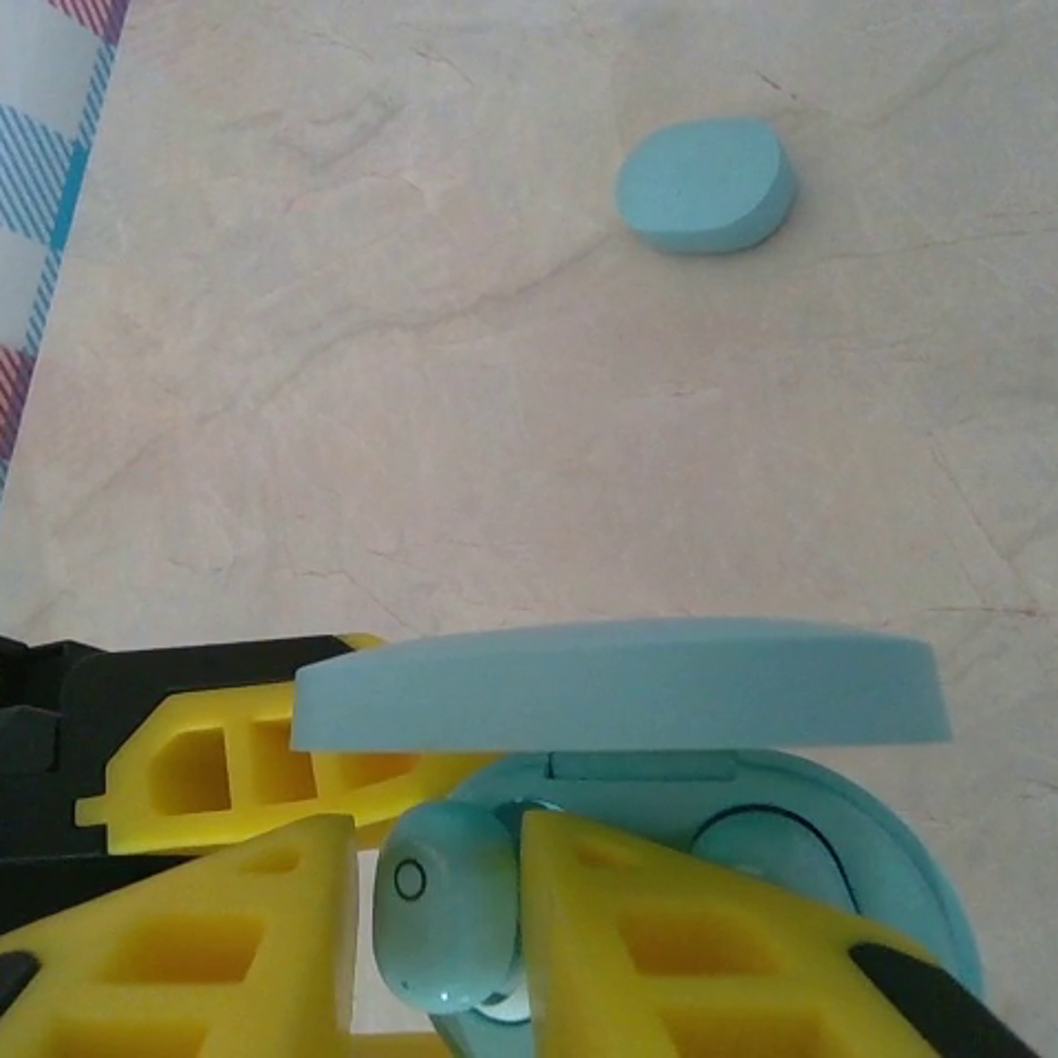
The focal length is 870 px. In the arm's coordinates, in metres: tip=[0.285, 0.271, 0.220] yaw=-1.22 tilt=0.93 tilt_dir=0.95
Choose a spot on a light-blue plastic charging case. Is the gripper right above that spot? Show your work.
Light-blue plastic charging case: pixel (876, 849)
Going straight down, the gripper lands at: (437, 858)
Offset right in the image: about 0.041 m
Offset up in the image: about 0.001 m
Image right, in the arm's axes = (cos(yaw), sin(yaw)) = (cos(-1.22), sin(-1.22)) = (0.344, -0.939)
Image up, in the arm's axes = (-sin(yaw), cos(yaw)) = (0.939, 0.344)
Move = offset right * image right + offset up * image up = 0.041 * (0.344, -0.939) + 0.001 * (0.939, 0.344) = (0.015, -0.038) m
Goal = tip + move = (0.285, 0.271) + (0.015, -0.038) = (0.300, 0.233) m
Length of the move = sqrt(0.015^2 + (-0.038)^2) = 0.041 m
Lined up (within 0.02 m)? 0.041 >= 0.02, so no
